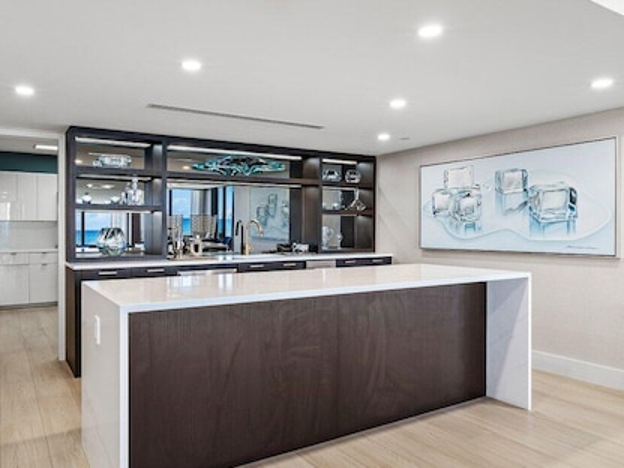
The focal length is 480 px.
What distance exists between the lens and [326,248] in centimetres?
611

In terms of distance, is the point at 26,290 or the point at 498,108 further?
the point at 26,290

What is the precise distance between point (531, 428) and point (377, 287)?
141 cm

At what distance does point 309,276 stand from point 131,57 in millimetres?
1639

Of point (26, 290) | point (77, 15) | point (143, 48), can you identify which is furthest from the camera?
point (26, 290)

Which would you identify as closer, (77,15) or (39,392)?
(77,15)

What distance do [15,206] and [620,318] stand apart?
7.35 m

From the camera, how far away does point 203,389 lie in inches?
90.5

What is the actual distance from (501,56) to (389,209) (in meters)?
3.49

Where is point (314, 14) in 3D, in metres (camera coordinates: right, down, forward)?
(0.00, -0.96, 2.12)

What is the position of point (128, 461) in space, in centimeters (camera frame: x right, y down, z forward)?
(-78, 96, 196)

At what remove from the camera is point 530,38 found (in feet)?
8.16

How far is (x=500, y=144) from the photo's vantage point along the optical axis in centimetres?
484

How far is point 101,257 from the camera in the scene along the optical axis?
4409 millimetres

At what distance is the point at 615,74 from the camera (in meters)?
3.12

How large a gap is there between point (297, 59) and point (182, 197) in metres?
3.49

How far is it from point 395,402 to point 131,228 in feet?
13.6

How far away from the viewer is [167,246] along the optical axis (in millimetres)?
4771

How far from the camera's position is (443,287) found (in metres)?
3.38

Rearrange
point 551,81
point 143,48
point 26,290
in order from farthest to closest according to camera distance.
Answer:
1. point 26,290
2. point 551,81
3. point 143,48

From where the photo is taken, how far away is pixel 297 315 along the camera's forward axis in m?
2.62

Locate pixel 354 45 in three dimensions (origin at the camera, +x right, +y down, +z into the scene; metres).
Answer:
(0.21, -0.97, 2.52)

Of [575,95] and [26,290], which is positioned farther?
[26,290]
